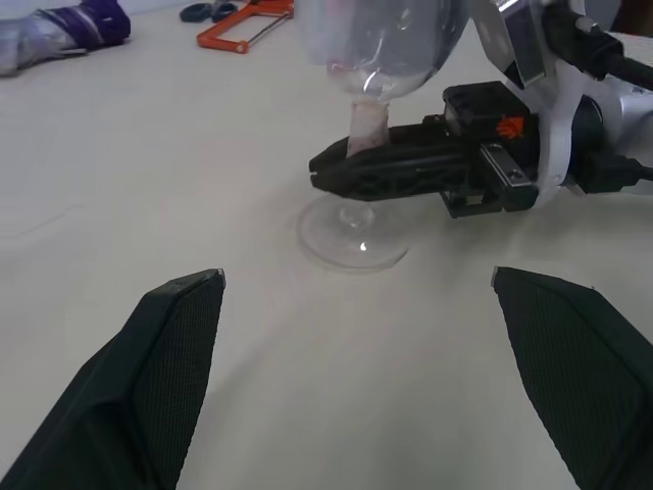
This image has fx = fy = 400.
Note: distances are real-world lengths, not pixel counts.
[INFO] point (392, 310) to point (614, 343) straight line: 143 mm.
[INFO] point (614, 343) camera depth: 64 mm.
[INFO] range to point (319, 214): 260 mm.
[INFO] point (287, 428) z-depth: 160 mm.
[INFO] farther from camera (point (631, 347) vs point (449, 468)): Point (449, 468).
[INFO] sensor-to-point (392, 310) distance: 205 mm.
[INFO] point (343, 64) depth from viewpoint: 171 mm.
